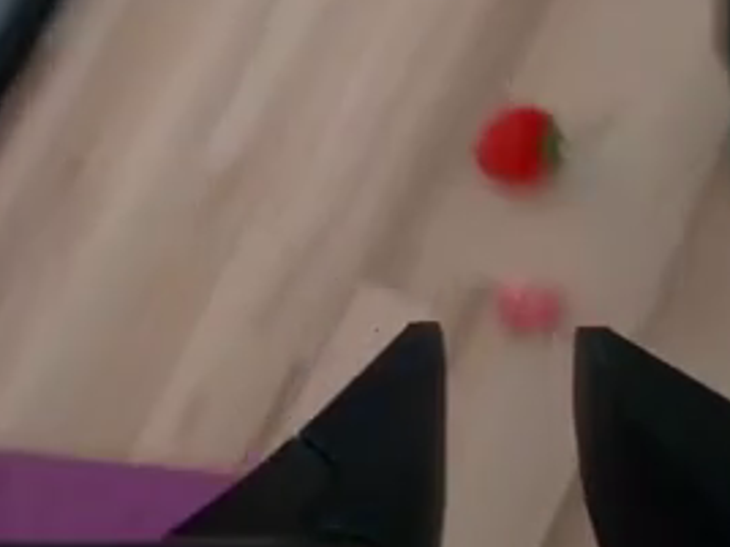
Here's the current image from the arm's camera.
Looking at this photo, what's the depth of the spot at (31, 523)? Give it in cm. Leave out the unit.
46.0
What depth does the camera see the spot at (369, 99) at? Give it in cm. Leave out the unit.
47.3
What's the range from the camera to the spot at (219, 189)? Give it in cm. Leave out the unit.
48.4
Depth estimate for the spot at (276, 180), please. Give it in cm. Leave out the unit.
47.6
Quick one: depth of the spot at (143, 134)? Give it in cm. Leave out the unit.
50.4
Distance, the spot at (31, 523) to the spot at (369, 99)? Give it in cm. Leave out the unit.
27.7
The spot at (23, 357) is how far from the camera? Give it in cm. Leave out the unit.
49.2
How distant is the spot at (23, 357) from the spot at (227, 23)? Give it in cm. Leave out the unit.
21.7
